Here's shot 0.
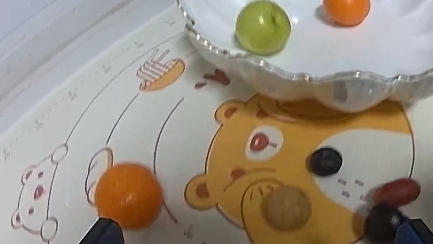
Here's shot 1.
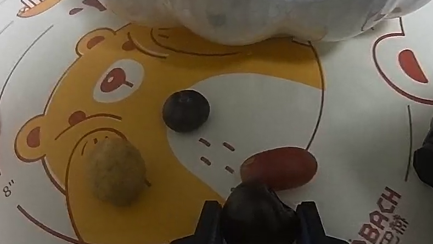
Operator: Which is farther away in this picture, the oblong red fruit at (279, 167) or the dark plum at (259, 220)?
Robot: The oblong red fruit
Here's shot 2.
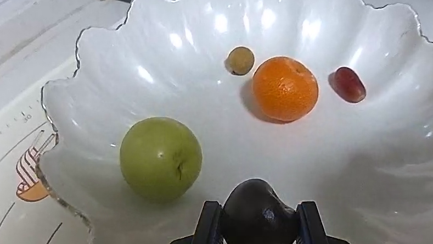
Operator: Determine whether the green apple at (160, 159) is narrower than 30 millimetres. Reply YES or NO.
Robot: NO
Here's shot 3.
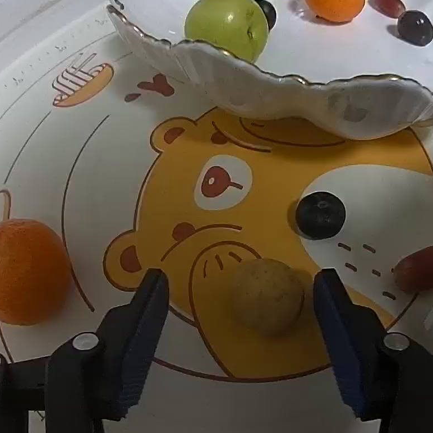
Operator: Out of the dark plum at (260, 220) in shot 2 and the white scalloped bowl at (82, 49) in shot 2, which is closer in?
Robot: The dark plum
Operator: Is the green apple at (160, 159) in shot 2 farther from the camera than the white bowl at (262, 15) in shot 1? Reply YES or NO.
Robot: YES
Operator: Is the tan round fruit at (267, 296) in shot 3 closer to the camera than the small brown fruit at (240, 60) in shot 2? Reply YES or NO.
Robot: YES
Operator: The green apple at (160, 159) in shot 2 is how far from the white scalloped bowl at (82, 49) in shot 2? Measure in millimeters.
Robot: 110 millimetres
